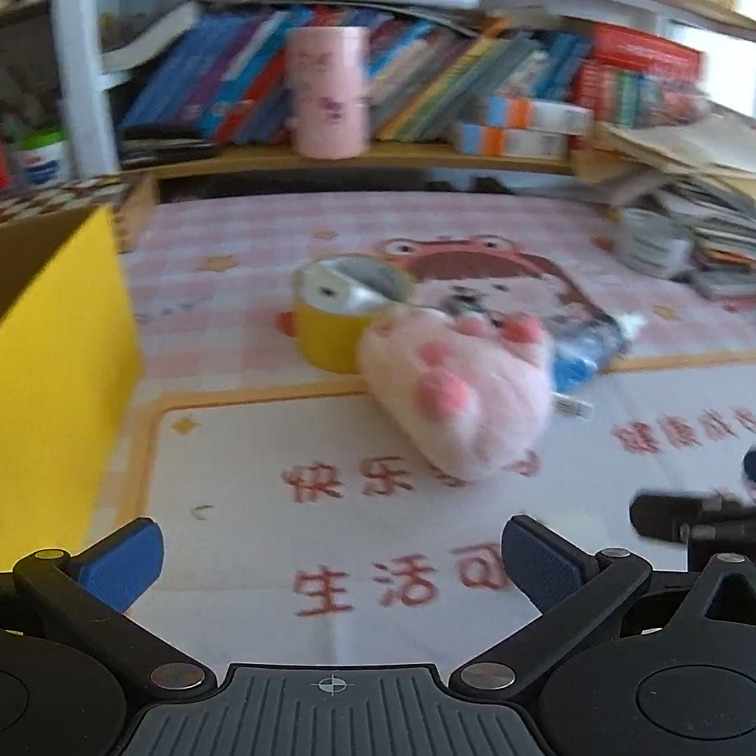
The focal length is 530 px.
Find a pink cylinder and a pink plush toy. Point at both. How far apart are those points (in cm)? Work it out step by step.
Pink cylinder: pixel (326, 59), depth ≈ 49.8 cm
Pink plush toy: pixel (468, 388), depth ≈ 22.4 cm
Difference across the image ≈ 37.0 cm
Depth difference = 49.8 - 22.4 = 27.4 cm
Total distance = sqrt(difference across the image^2 + depth difference^2) = sqrt(37.0^2 + 27.4^2) = 46.0 cm
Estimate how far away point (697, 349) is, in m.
0.36
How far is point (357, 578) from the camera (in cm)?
22.4
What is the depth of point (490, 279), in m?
0.43
